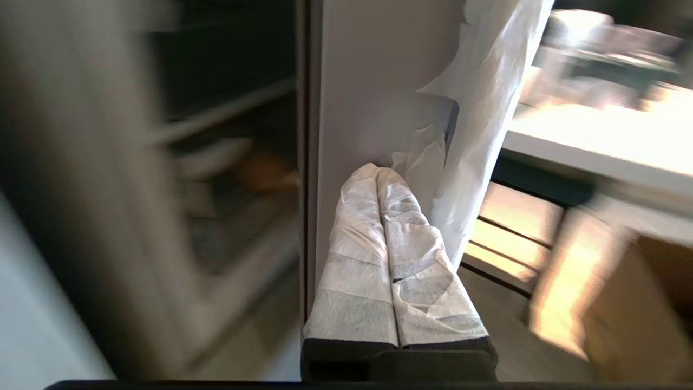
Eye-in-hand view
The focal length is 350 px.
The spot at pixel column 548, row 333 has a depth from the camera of 123 centimetres.
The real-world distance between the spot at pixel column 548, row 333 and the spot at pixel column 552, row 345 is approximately 5 centimetres.
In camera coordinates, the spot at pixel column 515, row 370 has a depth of 112 centimetres.
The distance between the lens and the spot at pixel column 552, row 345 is 119 centimetres.
